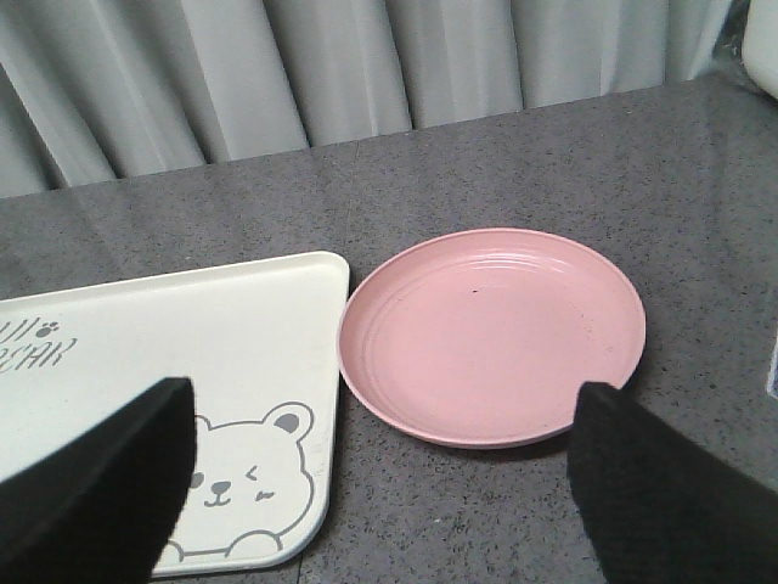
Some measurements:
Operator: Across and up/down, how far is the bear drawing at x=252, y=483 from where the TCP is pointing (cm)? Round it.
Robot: Left by 8cm and down by 18cm
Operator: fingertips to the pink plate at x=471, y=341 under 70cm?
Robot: Yes
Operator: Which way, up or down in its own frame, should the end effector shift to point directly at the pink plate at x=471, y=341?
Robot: Down
